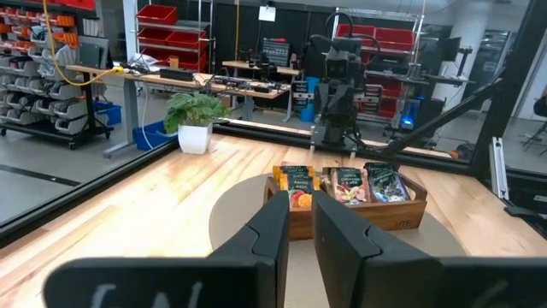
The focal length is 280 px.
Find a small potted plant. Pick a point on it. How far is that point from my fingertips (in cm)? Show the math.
Where the fingertips would meet: pixel (301, 204), depth ≈ 11.0 cm
Small potted plant: pixel (194, 109), depth ≈ 58.5 cm
Forward = object depth - fingertip depth = 58.5 - 11.0 = 47.5 cm
Right of the fingertips ≈ -18.2 cm
Down from the fingertips ≈ -11.7 cm
Total distance = √(forward² + right² + down²) = √(47.5² + (-18.2)² + (-11.7)²) = 52.2 cm
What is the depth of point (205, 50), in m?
4.564
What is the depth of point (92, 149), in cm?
265.6
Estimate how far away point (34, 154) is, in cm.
242.1
